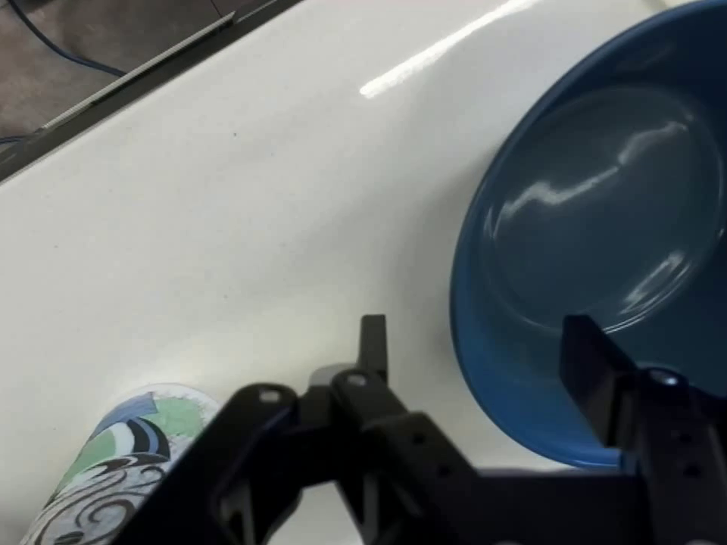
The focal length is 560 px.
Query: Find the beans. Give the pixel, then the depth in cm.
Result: I can't see the beans here.
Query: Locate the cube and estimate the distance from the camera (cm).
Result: I can't tell, because I don't see any cube.
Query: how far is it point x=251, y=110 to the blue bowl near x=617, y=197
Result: Best guess: 14.9 cm.
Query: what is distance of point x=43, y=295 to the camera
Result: Approximately 23.3 cm.
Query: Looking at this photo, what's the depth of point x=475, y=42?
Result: Approximately 21.4 cm.
